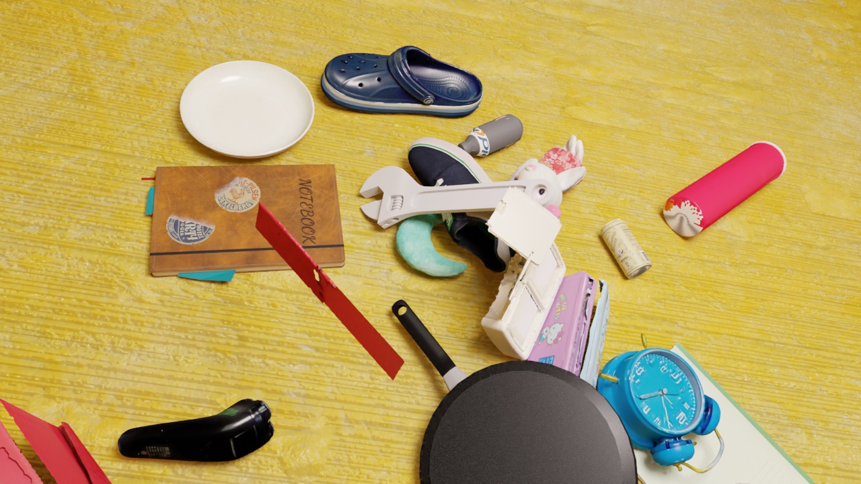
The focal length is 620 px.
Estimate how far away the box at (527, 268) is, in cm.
71.1
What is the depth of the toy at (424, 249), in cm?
81.9
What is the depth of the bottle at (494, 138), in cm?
93.3
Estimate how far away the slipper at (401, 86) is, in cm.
94.2
